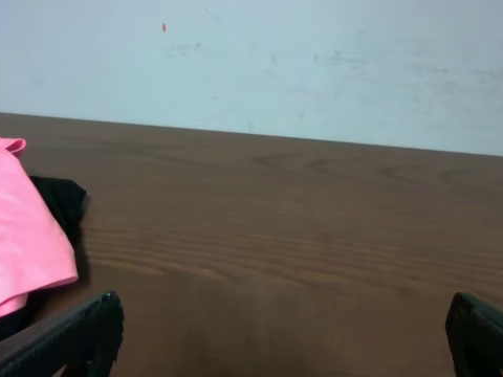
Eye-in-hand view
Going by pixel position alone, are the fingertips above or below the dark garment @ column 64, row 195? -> Below.
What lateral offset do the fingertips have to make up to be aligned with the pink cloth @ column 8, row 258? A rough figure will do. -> 21 cm to the left.
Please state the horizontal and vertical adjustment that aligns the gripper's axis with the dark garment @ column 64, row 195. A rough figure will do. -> 23 cm to the left, then 9 cm down.
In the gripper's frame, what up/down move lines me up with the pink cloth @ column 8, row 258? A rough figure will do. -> 9 cm down.
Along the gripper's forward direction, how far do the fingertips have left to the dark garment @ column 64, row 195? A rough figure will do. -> 25 cm.
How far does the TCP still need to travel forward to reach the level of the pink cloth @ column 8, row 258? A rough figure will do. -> 13 cm.
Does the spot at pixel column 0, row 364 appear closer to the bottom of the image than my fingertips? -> Yes.
